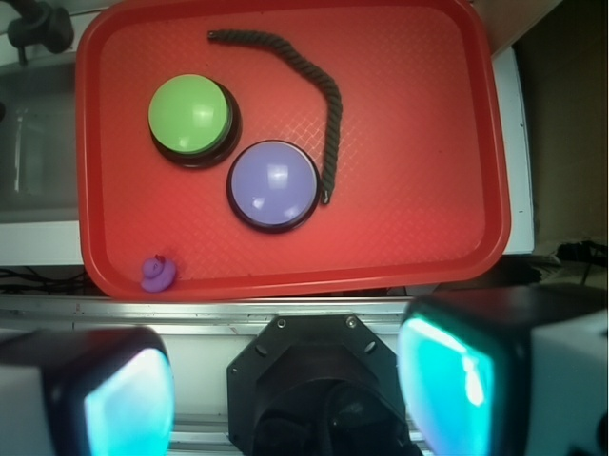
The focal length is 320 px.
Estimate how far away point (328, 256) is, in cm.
31.1
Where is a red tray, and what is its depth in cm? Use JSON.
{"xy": [286, 279], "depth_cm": 30.2}
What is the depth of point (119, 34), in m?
0.319
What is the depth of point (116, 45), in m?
0.319
